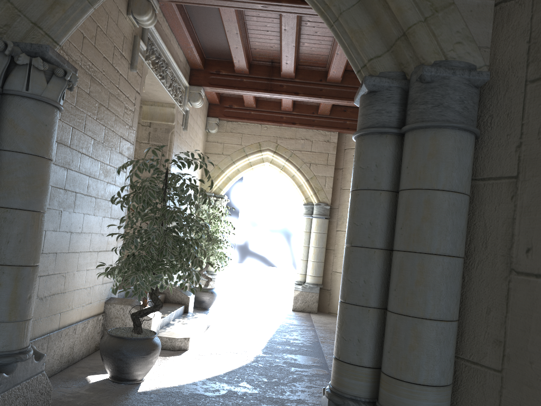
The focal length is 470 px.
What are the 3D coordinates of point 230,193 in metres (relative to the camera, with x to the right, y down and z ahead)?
(-0.81, -0.63, 9.46)

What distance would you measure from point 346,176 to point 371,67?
5.78 meters

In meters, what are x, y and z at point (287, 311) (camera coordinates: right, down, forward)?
(0.27, 1.36, 7.39)

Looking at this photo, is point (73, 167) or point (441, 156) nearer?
point (441, 156)

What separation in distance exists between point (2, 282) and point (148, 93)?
3714 mm

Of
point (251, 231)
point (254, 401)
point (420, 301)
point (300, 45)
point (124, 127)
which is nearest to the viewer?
point (420, 301)

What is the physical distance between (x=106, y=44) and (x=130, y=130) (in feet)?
2.74

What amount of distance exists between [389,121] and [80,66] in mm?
2175

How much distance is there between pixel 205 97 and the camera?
722cm

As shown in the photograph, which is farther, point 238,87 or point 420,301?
point 238,87

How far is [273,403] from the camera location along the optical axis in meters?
3.05

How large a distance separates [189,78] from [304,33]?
171 cm

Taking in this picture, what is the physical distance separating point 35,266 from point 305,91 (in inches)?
183

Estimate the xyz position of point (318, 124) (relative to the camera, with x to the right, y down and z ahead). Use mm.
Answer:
(770, -1597, 7456)

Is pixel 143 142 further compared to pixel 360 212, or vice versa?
pixel 143 142

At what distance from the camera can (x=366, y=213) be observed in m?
1.87

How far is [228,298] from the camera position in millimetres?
8078

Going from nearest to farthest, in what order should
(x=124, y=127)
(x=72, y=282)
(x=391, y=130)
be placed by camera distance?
(x=391, y=130)
(x=72, y=282)
(x=124, y=127)

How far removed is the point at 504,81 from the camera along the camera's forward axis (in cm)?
174

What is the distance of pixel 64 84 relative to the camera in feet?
6.64

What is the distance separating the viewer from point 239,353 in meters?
4.29

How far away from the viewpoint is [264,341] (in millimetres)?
4931

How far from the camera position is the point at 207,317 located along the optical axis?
17.5ft
